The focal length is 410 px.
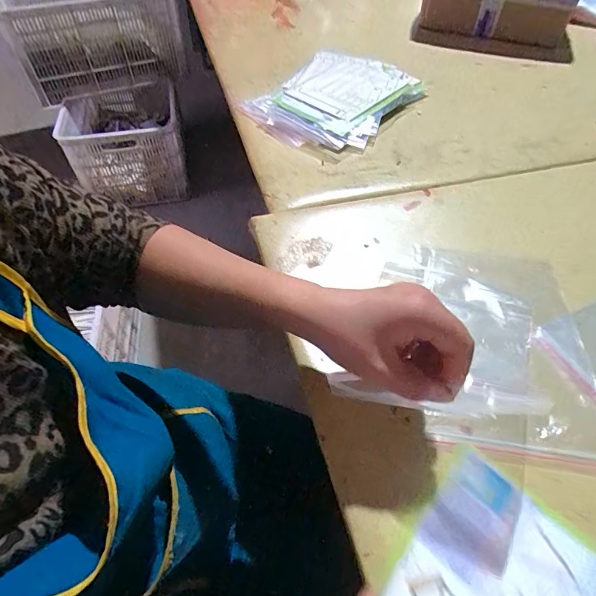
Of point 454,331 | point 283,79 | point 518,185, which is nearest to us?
point 454,331

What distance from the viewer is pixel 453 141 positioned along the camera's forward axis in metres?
0.651

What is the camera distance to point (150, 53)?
1515 millimetres

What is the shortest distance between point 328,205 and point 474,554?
0.398 metres

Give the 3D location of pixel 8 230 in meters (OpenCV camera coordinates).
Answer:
(-0.181, -0.042, 0.255)

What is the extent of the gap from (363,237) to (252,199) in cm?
142.0

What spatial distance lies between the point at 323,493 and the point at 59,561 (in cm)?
34.2

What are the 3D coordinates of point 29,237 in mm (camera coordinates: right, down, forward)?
(-179, -41, 272)

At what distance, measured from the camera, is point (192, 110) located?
5.871ft

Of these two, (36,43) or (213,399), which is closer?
(213,399)

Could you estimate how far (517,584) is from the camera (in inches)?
11.04

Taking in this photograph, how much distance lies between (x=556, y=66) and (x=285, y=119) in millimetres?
611

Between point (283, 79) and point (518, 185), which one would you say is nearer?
point (518, 185)

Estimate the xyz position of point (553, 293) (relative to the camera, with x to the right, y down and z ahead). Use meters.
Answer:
(0.277, -0.005, 0.443)

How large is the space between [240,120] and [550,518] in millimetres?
651

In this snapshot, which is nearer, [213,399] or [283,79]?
[213,399]

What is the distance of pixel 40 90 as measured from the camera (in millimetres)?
1479

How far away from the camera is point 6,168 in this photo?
0.870ft

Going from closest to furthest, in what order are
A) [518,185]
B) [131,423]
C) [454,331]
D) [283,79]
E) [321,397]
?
[454,331]
[131,423]
[321,397]
[518,185]
[283,79]

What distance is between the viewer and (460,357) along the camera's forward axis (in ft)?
0.946

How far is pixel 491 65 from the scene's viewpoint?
849 mm

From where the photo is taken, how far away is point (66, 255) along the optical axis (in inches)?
12.15

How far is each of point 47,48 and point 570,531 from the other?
1881 millimetres
